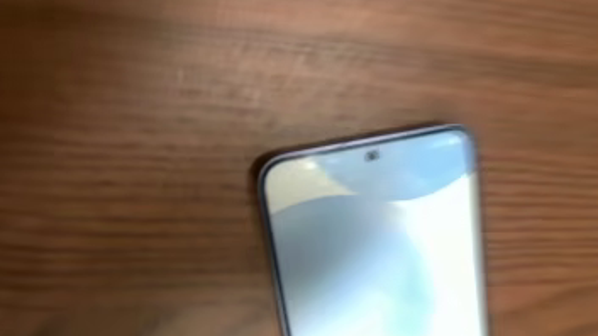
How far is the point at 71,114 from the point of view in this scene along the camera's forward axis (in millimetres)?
165

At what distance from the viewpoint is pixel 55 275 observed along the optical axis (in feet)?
0.564

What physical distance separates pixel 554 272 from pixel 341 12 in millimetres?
133

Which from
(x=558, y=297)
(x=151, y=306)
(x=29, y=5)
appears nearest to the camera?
(x=29, y=5)

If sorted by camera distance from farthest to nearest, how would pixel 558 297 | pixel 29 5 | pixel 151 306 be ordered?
pixel 558 297
pixel 151 306
pixel 29 5

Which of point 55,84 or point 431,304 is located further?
point 431,304

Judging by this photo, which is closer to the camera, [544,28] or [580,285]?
[544,28]

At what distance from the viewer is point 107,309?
17.7 centimetres

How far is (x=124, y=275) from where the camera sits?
0.176m

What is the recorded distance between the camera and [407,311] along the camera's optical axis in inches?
7.46

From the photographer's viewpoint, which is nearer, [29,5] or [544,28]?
[29,5]

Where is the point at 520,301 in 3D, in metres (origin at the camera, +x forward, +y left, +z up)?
(0.210, -0.089, -0.054)

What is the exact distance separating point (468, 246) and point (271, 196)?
7.3cm

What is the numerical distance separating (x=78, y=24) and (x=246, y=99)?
0.049m

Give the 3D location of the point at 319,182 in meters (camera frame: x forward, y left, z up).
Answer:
(0.175, -0.007, -0.005)

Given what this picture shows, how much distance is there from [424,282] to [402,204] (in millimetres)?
30

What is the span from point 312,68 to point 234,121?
0.097ft

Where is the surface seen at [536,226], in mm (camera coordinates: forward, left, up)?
(205, -93, -23)

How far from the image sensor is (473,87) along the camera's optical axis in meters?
0.190

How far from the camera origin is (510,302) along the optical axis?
20.9 centimetres

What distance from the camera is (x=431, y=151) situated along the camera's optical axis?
181 mm

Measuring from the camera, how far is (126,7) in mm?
164

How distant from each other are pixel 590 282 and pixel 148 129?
0.598ft
